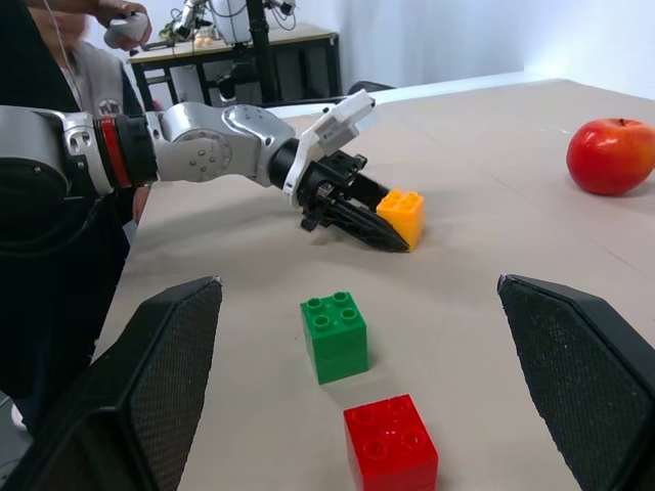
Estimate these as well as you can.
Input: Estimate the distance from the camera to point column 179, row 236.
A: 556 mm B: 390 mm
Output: B
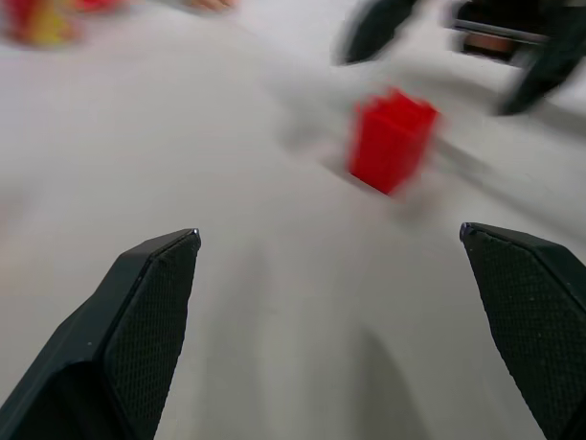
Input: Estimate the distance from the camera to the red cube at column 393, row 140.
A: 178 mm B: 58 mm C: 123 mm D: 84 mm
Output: A
